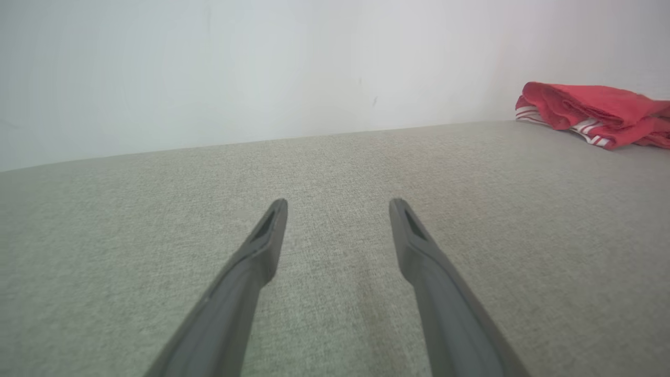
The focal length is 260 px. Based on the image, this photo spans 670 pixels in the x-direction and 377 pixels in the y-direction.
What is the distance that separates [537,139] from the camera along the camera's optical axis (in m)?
0.329

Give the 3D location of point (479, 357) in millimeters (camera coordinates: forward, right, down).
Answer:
(55, 32, 35)

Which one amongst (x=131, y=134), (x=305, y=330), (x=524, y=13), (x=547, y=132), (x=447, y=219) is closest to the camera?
(x=305, y=330)

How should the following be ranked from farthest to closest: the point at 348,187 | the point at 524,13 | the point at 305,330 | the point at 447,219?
the point at 524,13 → the point at 348,187 → the point at 447,219 → the point at 305,330

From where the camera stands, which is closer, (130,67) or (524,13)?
(130,67)

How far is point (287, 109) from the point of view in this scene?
0.469 metres

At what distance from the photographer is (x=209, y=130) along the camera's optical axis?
448 millimetres

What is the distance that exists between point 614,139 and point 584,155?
6.2cm

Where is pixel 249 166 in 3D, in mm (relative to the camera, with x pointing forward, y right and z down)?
(248, -83, -33)

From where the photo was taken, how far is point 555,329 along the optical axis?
0.394 ft

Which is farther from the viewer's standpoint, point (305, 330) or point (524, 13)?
point (524, 13)

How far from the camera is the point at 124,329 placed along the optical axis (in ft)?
0.374

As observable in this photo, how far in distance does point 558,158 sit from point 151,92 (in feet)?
1.861

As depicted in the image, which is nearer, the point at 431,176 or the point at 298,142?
the point at 431,176

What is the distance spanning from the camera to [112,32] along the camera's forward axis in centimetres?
33.9

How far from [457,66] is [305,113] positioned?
336 millimetres

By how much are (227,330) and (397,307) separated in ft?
0.297

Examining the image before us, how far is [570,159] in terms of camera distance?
27.3 centimetres

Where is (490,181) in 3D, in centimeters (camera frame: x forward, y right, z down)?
(22.7, 14.0, -1.7)

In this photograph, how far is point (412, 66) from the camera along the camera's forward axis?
497 mm

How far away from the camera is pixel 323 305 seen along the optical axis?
0.417 feet

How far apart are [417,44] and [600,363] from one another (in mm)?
526

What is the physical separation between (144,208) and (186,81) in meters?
0.305
